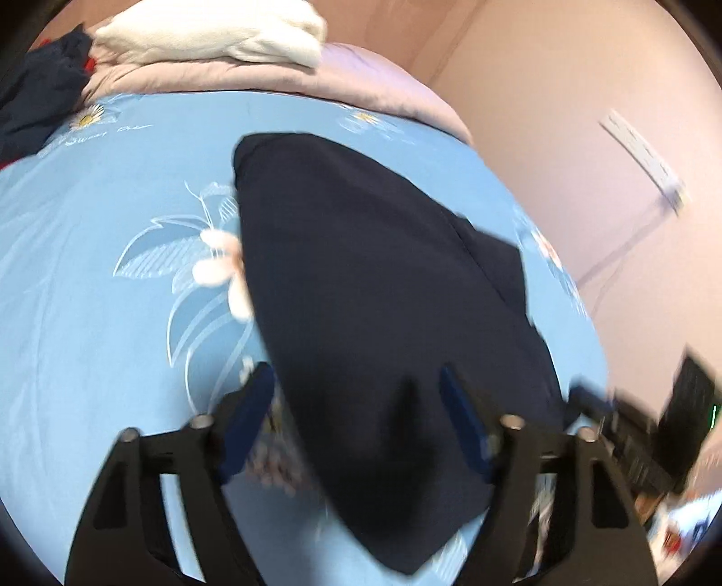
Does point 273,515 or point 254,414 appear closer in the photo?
point 254,414

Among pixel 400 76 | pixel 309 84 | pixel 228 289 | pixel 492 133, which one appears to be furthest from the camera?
pixel 492 133

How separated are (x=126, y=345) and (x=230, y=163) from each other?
0.757 ft

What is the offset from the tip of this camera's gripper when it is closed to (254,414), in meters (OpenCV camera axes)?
(-0.037, 0.006, -0.045)

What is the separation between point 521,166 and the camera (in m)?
0.88

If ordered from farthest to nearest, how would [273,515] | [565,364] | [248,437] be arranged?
[565,364]
[273,515]
[248,437]

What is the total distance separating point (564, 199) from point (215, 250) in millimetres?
1065

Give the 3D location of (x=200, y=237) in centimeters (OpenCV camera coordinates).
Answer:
(-13.7, -5.2, 20.3)

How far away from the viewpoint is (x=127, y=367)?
0.13m

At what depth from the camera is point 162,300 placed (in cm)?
16.3

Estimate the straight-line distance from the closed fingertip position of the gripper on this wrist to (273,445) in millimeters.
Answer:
79

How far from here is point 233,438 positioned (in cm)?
6.9

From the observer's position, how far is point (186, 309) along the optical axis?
0.550 ft

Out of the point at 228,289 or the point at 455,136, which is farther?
the point at 455,136

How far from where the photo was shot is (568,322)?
350 mm

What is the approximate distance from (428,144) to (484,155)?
2.362 feet

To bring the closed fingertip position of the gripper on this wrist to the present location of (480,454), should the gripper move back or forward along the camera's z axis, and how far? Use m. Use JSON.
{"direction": "back", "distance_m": 0.064}

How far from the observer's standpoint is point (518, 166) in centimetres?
89.3

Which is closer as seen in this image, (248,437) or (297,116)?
(248,437)

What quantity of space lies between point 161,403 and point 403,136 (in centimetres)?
57.8

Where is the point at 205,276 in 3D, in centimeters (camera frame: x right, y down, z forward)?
(-11.8, -1.7, 18.7)

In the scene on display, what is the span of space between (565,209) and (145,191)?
1.13m

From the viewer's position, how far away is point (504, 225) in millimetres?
422

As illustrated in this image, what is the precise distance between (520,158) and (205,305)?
46.45 inches

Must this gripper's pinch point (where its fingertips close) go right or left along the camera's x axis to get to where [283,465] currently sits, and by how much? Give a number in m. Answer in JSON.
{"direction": "left", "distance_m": 0.047}

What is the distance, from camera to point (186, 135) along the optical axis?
0.26m

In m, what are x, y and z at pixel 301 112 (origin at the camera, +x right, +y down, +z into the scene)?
(-0.104, -0.327, 0.398)
